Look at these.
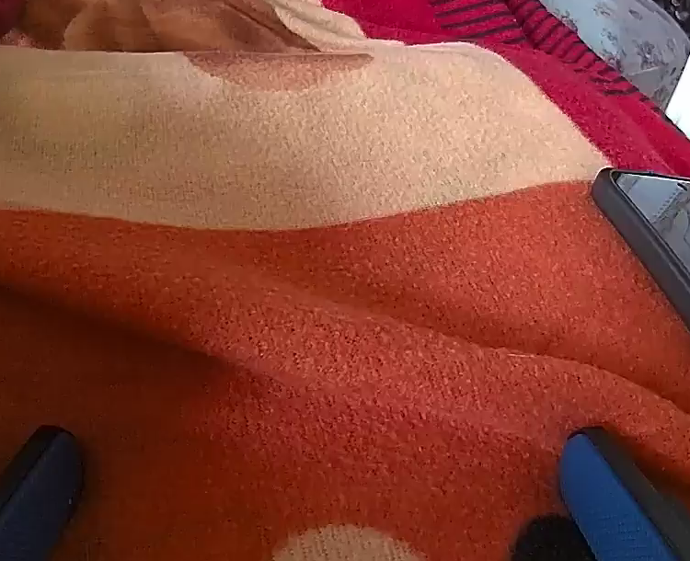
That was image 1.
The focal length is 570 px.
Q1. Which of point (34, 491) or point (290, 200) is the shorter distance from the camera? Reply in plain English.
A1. Comparing point (34, 491) with point (290, 200), the nearer to the camera is point (34, 491).

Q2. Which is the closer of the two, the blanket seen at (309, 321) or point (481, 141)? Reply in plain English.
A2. Of the blanket seen at (309, 321) and point (481, 141), the one in front from the camera's view is the blanket seen at (309, 321).

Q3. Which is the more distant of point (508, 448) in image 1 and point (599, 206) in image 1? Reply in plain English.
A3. From the camera's viewpoint, the farther of point (508, 448) in image 1 and point (599, 206) in image 1 is point (599, 206) in image 1.

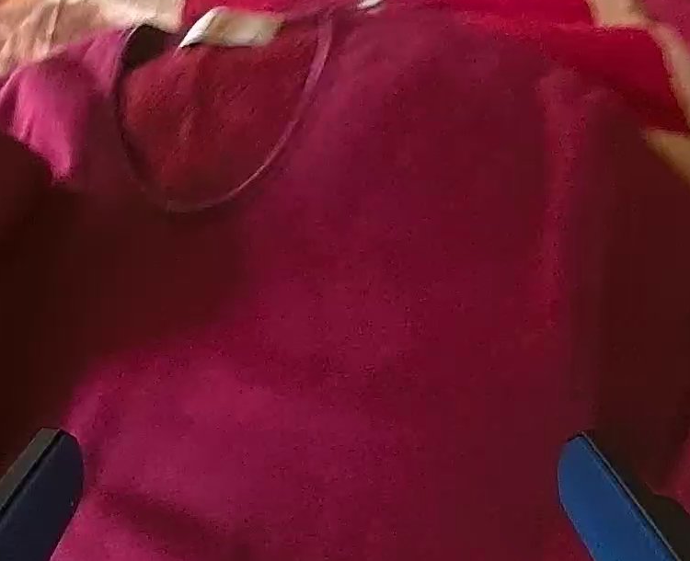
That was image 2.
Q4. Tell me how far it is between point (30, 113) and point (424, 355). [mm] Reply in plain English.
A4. The vector from point (30, 113) to point (424, 355) has a length of 216mm.

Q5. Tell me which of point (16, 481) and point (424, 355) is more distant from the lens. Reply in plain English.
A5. For point (16, 481) versus point (424, 355), the deeper object is point (424, 355).

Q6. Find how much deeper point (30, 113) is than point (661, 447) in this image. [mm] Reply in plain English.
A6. How much farther point (30, 113) is than point (661, 447) from the camera: 100mm.

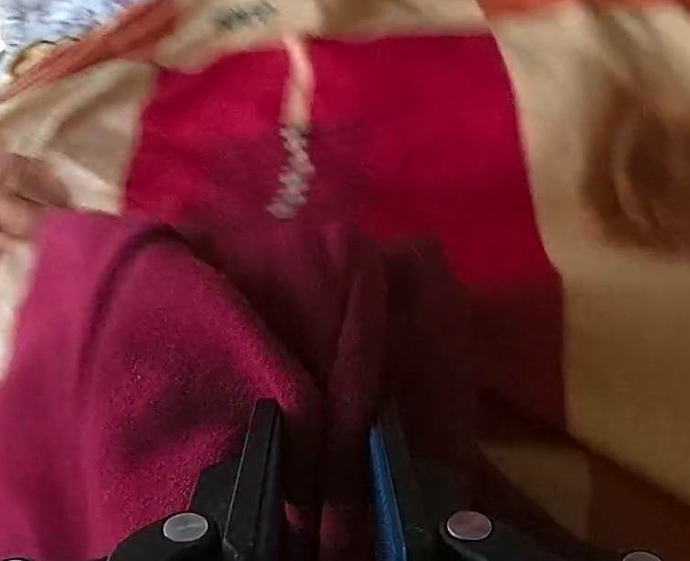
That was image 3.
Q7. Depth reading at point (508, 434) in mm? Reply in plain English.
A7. The depth of point (508, 434) is 171mm.

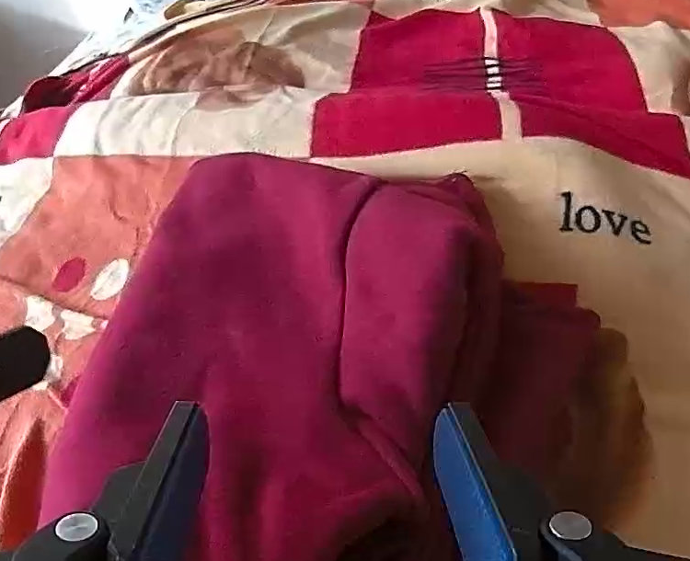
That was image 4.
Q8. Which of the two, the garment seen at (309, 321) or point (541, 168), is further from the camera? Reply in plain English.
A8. Looking at the garment seen at (309, 321) and point (541, 168), the one further back is point (541, 168).

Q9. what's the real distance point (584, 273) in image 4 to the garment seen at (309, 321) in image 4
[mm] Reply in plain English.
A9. The direct distance between point (584, 273) in image 4 and the garment seen at (309, 321) in image 4 works out to 145mm.

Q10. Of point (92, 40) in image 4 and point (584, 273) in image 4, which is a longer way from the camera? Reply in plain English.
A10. Given point (92, 40) in image 4 and point (584, 273) in image 4, the farther one from the lens is point (92, 40) in image 4.

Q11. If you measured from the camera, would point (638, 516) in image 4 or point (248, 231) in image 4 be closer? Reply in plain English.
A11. Comparing point (638, 516) in image 4 and point (248, 231) in image 4, the smaller distance from the camera belongs to point (638, 516) in image 4.

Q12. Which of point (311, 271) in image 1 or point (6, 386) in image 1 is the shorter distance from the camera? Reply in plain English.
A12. Of point (311, 271) in image 1 and point (6, 386) in image 1, nearest the camera position is point (6, 386) in image 1.

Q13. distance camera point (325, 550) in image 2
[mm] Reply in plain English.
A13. Point (325, 550) in image 2 lies at roughly 150mm from the camera.

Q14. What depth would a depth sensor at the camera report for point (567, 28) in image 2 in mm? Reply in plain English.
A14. Judging by eye, point (567, 28) in image 2 is 223mm from the camera.

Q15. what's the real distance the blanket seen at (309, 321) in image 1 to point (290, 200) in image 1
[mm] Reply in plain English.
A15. The blanket seen at (309, 321) in image 1 and point (290, 200) in image 1 sit about 46mm from each other.

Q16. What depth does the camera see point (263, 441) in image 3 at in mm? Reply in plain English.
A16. Point (263, 441) in image 3 has a depth from the camera of 97mm.

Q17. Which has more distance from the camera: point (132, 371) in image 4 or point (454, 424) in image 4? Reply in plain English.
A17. Given point (454, 424) in image 4 and point (132, 371) in image 4, the farther one from the lens is point (132, 371) in image 4.

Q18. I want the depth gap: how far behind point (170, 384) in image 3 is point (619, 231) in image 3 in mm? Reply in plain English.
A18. The front-to-back separation from point (170, 384) in image 3 back to point (619, 231) in image 3 is 99mm.

